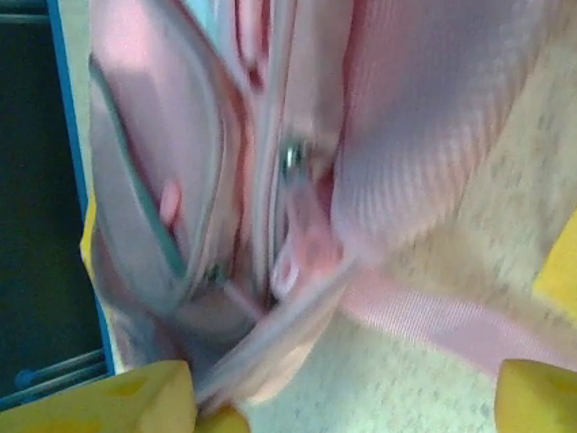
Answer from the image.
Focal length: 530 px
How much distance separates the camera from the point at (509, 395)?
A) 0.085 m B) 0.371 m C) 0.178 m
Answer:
A
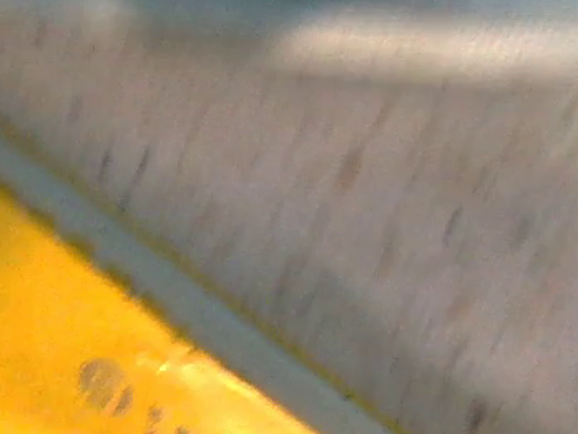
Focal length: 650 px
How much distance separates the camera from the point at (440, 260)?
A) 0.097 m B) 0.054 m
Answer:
A
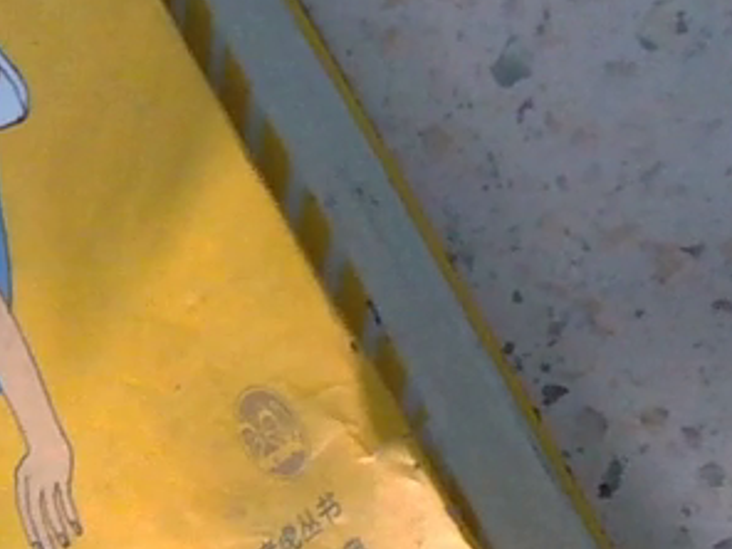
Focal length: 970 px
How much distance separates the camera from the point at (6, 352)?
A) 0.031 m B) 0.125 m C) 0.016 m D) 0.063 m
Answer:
B
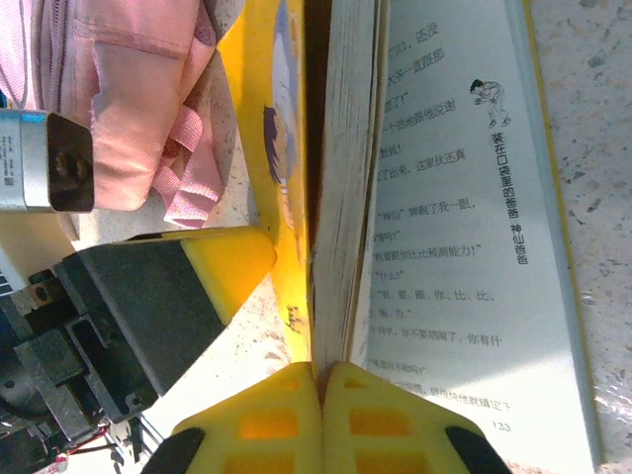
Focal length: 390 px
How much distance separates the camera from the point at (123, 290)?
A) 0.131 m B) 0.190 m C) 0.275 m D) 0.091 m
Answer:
A
